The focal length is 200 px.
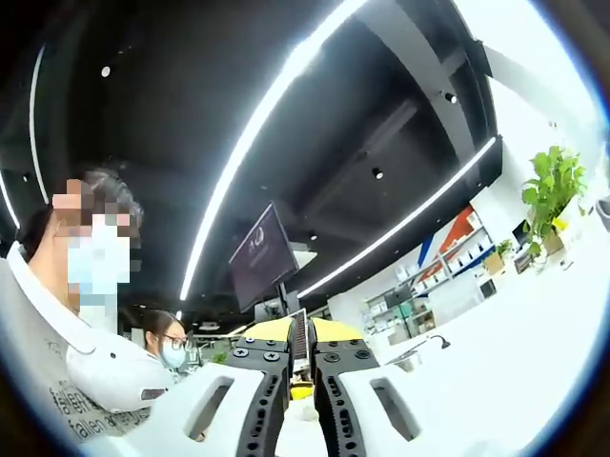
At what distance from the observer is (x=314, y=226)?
368.3 cm

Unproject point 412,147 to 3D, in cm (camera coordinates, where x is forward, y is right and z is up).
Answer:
(268.5, 174.6, 131.1)

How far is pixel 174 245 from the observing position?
3.27m

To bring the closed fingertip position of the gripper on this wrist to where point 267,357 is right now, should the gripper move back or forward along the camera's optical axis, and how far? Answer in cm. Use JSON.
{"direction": "back", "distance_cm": 5.6}

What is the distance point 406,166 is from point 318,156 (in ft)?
5.14

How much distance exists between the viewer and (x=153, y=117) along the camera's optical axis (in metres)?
1.63

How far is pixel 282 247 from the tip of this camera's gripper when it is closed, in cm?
73.1

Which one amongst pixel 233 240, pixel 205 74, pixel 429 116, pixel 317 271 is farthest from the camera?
pixel 317 271

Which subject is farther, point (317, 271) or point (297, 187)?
point (317, 271)

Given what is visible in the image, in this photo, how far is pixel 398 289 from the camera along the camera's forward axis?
3761mm

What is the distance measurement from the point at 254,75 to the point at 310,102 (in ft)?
2.41

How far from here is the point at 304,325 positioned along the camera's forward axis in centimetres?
78.5

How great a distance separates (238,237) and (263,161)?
1.58 meters

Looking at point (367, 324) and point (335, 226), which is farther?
point (367, 324)

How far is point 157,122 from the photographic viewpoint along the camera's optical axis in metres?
1.70

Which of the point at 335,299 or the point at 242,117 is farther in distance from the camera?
the point at 335,299

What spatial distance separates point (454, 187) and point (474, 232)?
131.9 centimetres

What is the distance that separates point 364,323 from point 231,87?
244.98 inches

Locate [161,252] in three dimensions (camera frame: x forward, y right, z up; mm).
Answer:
(3330, -2864, -484)

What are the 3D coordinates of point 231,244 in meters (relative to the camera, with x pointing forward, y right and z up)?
(3.599, -1.345, -0.286)

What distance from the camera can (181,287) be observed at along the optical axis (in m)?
3.93

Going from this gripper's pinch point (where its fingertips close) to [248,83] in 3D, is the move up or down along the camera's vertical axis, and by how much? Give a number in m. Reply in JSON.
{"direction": "up", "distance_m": 1.639}

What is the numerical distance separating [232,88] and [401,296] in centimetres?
451.9

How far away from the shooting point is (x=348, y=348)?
0.07 meters

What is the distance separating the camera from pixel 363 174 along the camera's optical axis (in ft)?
9.79

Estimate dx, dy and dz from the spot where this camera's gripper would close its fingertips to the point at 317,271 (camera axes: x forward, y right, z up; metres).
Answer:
(4.849, 0.363, -1.025)

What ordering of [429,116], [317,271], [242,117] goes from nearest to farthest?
1. [242,117]
2. [429,116]
3. [317,271]
